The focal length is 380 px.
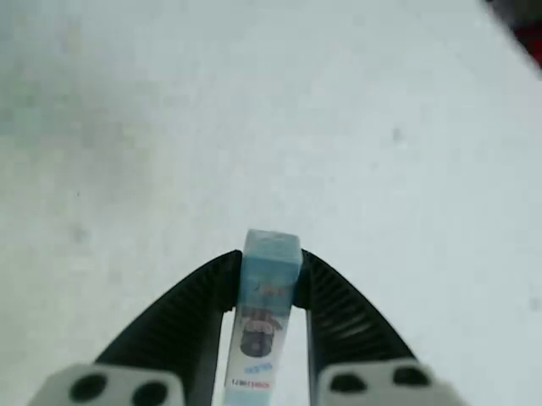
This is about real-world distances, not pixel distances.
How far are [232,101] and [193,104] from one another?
0.091 ft

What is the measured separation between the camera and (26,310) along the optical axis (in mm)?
215

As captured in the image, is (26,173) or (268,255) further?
(26,173)

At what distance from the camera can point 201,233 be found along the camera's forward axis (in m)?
0.258

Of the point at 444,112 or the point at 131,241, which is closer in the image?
the point at 131,241

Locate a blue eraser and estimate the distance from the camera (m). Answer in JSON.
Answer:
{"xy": [269, 280], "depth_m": 0.123}

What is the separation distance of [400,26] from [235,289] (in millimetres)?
296

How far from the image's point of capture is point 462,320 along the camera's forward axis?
1.211 ft

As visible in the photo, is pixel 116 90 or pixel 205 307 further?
pixel 116 90

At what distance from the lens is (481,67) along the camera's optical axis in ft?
1.232

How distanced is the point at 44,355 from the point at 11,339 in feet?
0.065

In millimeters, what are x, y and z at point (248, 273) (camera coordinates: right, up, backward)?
(-10, -23, -122)

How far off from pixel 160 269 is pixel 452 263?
26.8 centimetres

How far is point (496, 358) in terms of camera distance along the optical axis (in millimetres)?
389

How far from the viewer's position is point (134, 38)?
0.782 ft

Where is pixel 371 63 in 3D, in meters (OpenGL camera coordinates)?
(0.076, 0.116, -0.317)

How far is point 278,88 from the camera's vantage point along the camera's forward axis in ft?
0.925

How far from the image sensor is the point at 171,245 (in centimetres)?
25.0
